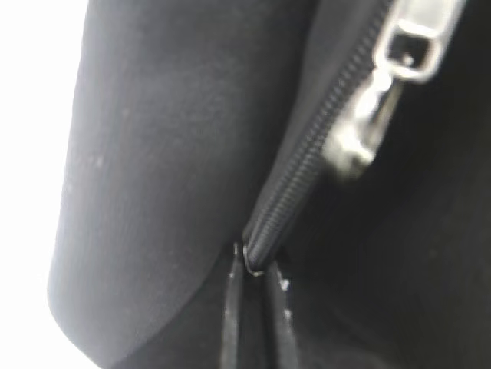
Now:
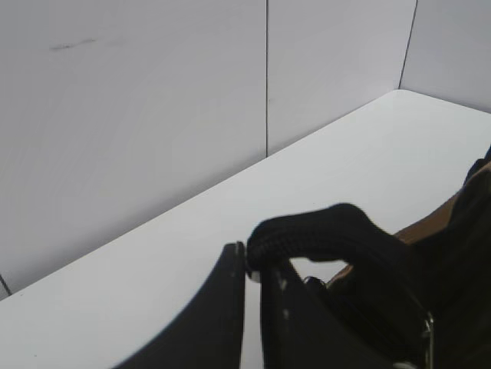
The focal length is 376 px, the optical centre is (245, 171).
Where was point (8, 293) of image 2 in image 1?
out of view
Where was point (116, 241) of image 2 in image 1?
out of view
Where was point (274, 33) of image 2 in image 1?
out of view
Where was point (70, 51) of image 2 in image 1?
out of view
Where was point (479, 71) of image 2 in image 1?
out of view
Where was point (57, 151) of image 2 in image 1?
out of view
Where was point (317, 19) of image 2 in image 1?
out of view
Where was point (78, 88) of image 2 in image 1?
out of view
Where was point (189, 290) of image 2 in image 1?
out of view
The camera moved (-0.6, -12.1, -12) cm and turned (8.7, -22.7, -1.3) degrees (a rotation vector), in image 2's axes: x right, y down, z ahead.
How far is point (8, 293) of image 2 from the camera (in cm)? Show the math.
Match in image 1: out of view, so can't triangulate
Depth ≈ 41.3 cm
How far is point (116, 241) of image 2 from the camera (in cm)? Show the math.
Match in image 1: out of view, so can't triangulate
Depth ≈ 47.1 cm
